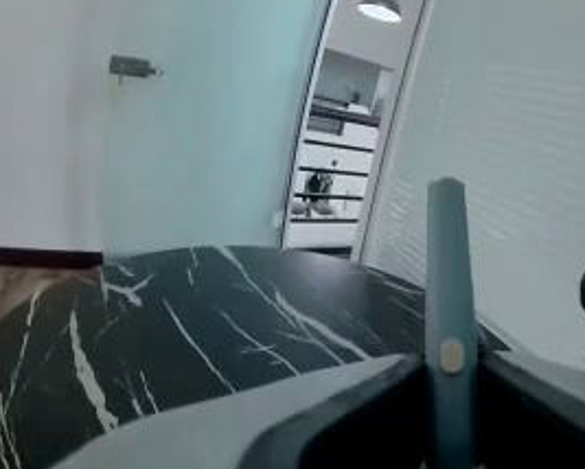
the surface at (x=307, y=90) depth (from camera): 68.4 in
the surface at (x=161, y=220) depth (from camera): 71.3 in
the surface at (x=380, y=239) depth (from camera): 36.7 in
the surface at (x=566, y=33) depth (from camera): 14.3 in
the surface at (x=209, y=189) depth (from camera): 71.6 in
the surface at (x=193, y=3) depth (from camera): 55.6 in
